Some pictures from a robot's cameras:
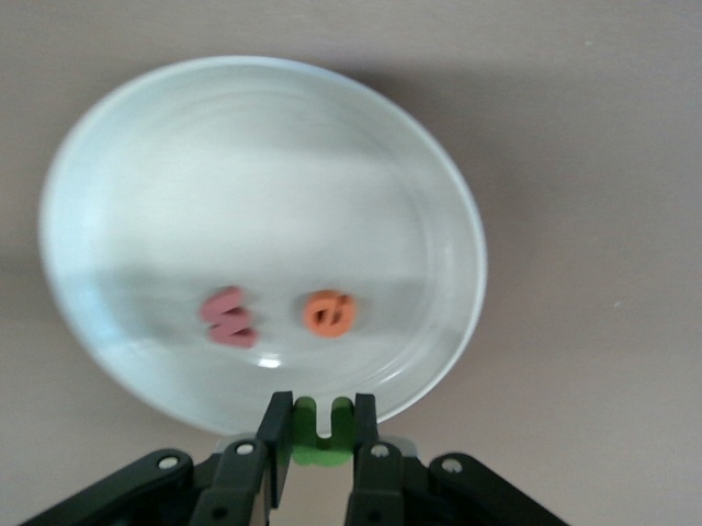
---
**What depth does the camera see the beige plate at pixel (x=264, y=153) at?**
It's about 18.8 cm away.

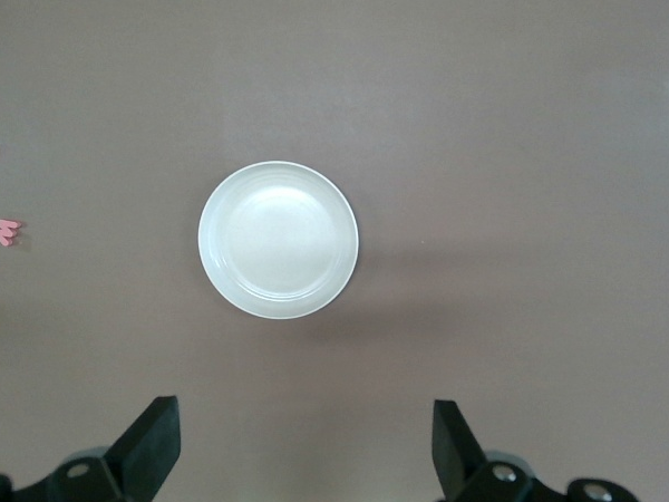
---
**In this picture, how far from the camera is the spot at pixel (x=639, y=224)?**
I'd say 54.1 cm.

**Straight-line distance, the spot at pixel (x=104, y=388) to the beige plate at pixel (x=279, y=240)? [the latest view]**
It's about 32.7 cm.

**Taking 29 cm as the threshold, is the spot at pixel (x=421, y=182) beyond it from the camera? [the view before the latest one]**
no

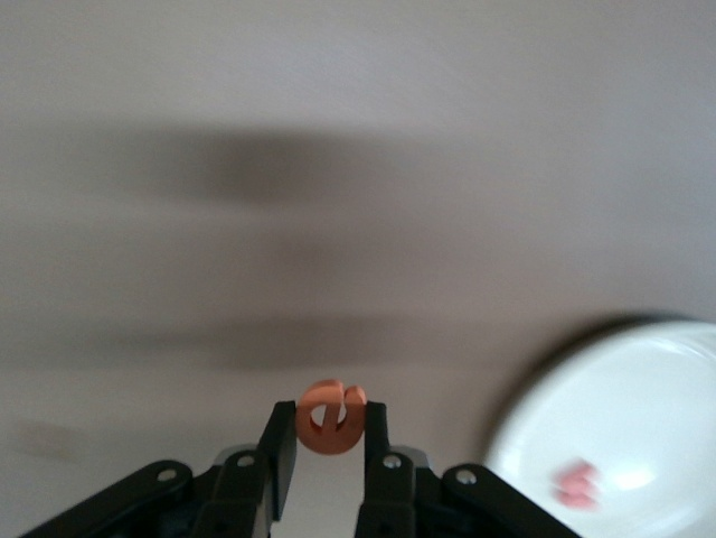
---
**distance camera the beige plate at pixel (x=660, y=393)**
It's 26.9 cm away.

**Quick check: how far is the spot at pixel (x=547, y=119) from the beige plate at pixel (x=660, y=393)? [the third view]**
~18.8 cm

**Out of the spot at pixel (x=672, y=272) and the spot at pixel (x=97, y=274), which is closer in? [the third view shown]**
The spot at pixel (x=97, y=274) is closer to the camera.

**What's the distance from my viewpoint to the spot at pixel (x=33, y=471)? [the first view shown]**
About 29.4 cm.

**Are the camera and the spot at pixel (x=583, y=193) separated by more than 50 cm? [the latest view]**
no

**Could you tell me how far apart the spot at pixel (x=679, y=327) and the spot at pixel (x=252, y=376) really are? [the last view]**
Close to 24.4 cm.

